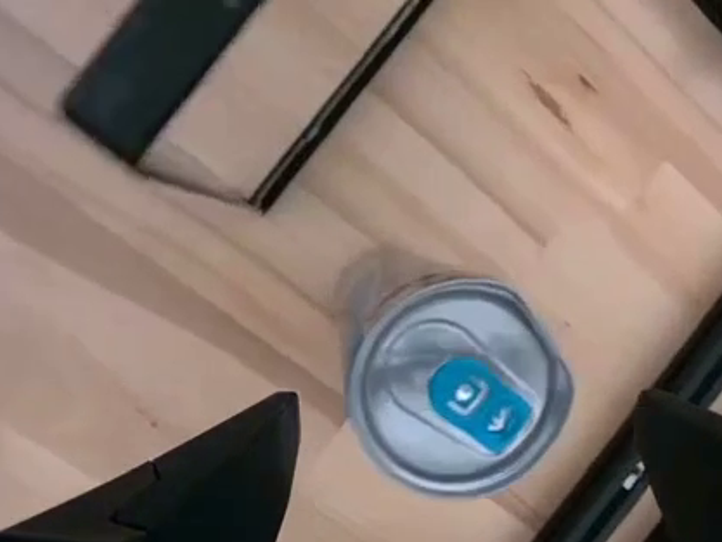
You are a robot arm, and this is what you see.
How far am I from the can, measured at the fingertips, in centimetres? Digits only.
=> 1.6
